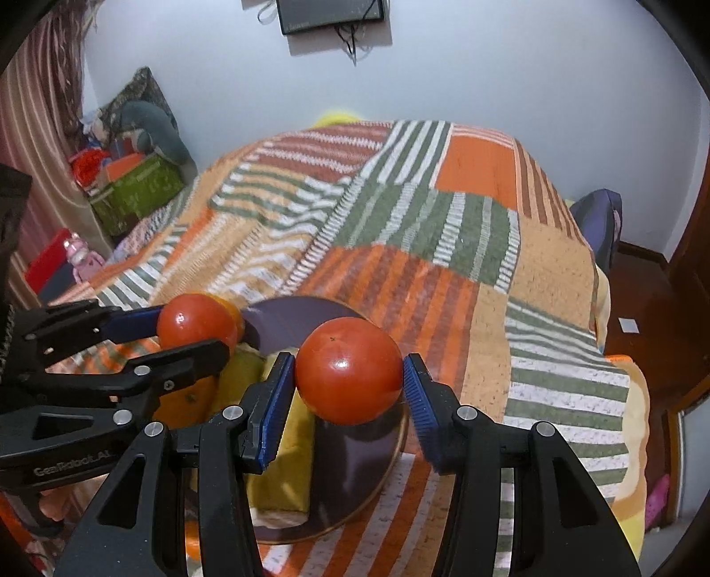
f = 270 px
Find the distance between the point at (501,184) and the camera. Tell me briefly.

From where the picture was taken, the point at (501,184) is about 310 mm away.

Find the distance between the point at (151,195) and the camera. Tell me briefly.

From where the picture was taken, the point at (151,195) is about 1113 mm away.

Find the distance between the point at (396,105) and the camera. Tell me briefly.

From where the picture was taken, the point at (396,105) is about 898 mm away.

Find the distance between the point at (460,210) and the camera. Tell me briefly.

From where the picture was taken, the point at (460,210) is about 273 mm away.

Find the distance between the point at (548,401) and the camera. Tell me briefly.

From where the picture was taken, the point at (548,401) is about 144 mm away.

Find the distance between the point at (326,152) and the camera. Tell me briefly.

From where the picture was taken, the point at (326,152) is about 394 mm away.

